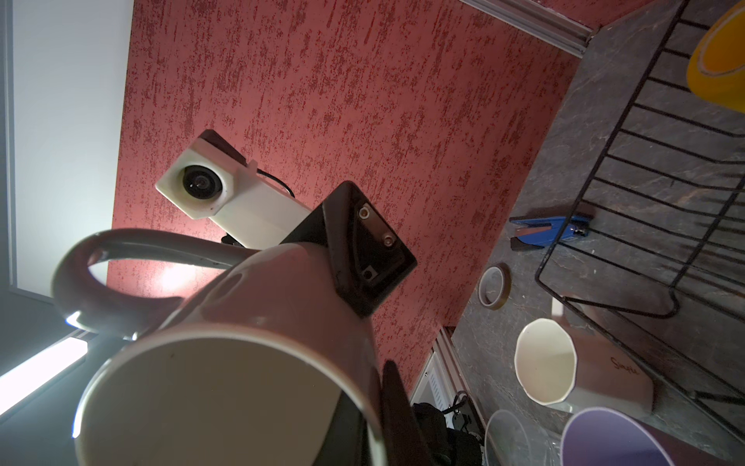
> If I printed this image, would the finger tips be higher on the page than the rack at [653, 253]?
No
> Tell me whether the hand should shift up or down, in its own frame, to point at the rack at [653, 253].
Down
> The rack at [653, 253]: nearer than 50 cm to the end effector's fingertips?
Yes
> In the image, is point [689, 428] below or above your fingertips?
Below
